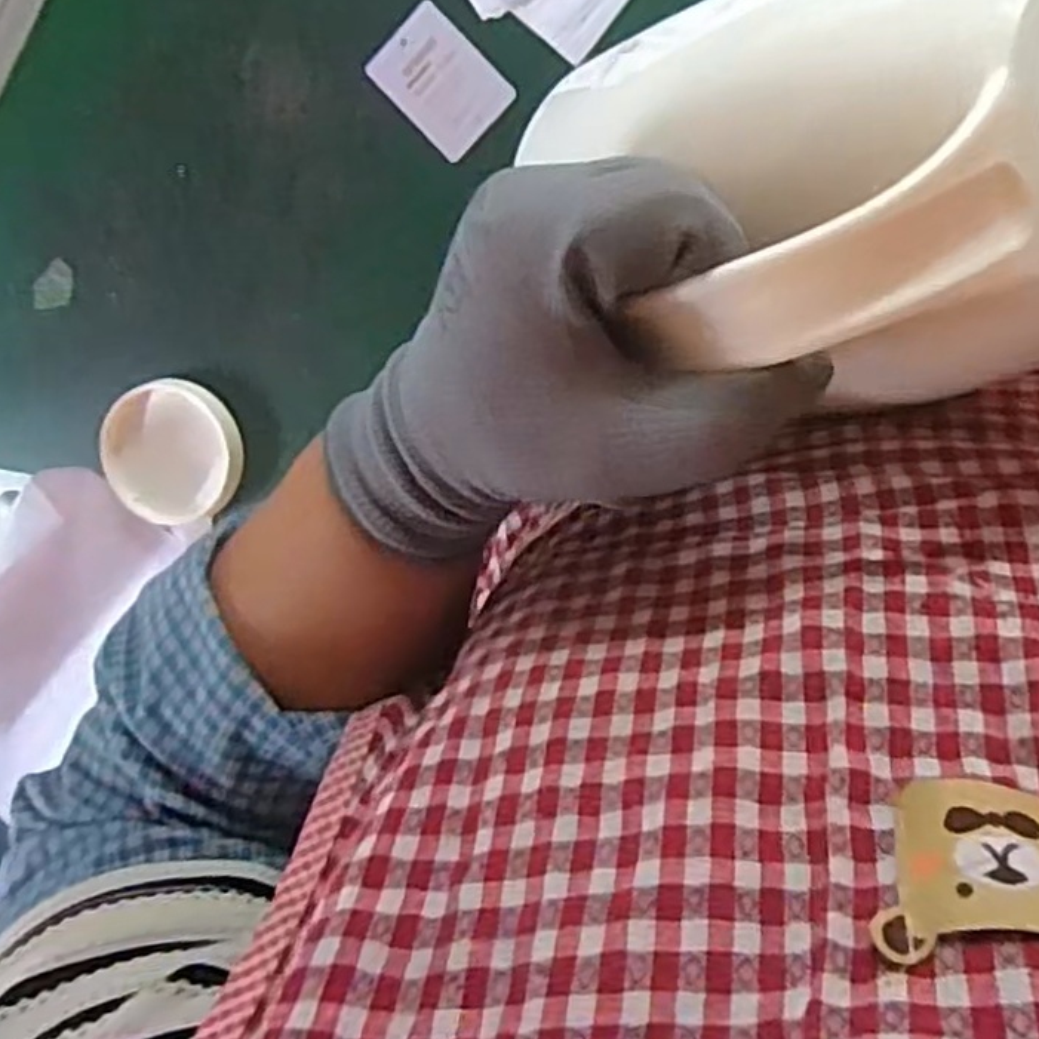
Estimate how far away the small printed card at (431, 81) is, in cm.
50.1
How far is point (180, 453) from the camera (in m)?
0.53
